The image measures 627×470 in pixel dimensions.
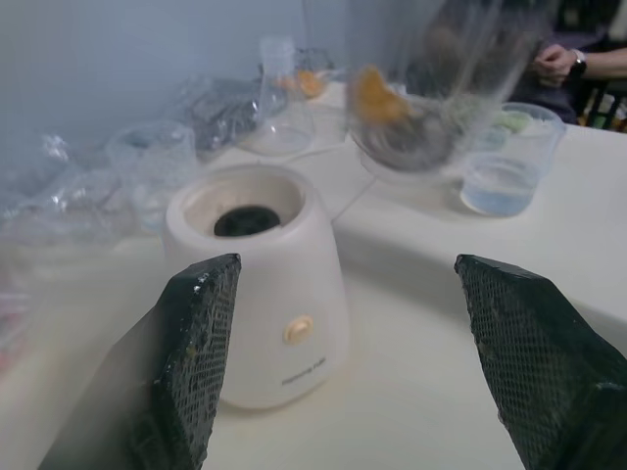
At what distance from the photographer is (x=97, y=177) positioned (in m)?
0.470

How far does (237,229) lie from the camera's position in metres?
0.281

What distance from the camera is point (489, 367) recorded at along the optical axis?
0.085 meters

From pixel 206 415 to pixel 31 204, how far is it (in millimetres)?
472

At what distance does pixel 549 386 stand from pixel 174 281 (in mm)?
70

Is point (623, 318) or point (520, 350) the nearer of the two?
point (520, 350)

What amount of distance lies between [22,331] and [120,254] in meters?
0.125

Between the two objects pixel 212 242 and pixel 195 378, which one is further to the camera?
pixel 212 242

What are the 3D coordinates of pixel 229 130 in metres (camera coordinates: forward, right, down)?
(0.634, -0.133, -0.173)

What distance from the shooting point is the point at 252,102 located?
614 mm

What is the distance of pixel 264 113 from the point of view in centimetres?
61.8

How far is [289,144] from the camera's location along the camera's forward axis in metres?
0.625

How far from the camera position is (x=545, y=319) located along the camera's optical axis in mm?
66

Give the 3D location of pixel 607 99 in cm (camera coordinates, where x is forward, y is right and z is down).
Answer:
(98.9, 77.1, -35.6)

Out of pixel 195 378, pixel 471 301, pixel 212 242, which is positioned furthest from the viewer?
pixel 212 242

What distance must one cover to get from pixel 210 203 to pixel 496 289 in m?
0.240

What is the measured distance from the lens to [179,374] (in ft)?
0.195

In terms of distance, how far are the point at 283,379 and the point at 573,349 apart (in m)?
0.251

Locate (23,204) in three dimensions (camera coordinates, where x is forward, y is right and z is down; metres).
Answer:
(0.433, -0.323, -0.037)

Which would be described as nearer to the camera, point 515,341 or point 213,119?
point 515,341

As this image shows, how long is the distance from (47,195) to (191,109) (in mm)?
293

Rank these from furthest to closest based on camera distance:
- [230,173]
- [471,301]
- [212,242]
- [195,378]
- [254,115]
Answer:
1. [254,115]
2. [230,173]
3. [212,242]
4. [471,301]
5. [195,378]

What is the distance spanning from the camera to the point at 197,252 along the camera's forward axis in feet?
0.779
